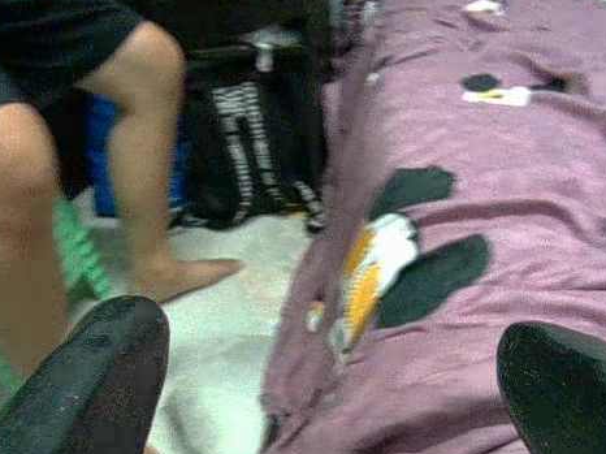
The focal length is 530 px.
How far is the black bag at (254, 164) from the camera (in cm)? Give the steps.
Real size ~ 31.2 cm
Opposite edges: (253, 215), (257, 78)
Apparent size = sqrt((257 - 253)**2 + (215 - 78)**2) = 137 px
Distance from the camera = focal length * real size / apparent size = 530 * 31.2 / 137 = 120.7 cm
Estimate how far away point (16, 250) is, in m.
0.575
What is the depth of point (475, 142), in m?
0.565
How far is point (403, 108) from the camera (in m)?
0.690
